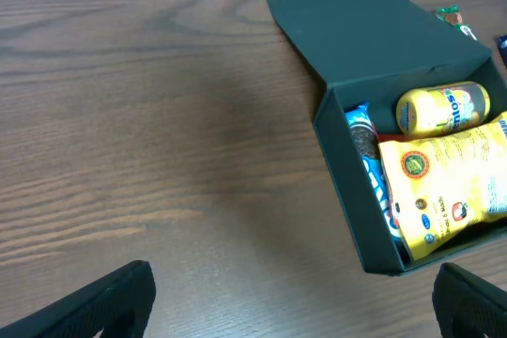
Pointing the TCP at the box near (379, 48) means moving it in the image up.
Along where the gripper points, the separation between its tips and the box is 29.9 cm.
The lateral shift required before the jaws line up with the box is 9.9 cm to the right.
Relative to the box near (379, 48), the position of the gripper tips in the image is lower.
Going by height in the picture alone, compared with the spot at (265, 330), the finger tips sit higher.
